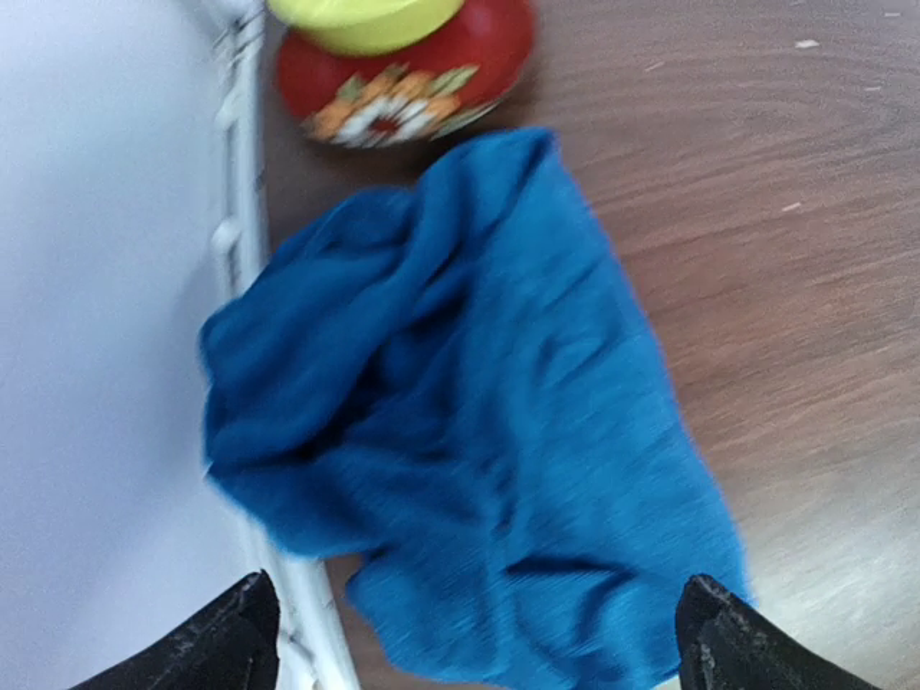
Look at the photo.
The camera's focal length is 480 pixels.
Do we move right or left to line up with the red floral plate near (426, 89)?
left
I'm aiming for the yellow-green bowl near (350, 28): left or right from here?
left
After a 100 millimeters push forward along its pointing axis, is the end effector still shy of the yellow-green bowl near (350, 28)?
yes
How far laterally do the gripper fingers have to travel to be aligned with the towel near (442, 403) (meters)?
left 0.013
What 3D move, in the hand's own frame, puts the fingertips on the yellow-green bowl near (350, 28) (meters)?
left 0.064; up 0.156; forward 0.184
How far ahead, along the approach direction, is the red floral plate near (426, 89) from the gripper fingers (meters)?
0.207
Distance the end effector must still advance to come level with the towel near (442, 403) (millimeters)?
91
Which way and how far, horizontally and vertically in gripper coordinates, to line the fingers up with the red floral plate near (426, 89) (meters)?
left 0.028; up 0.123
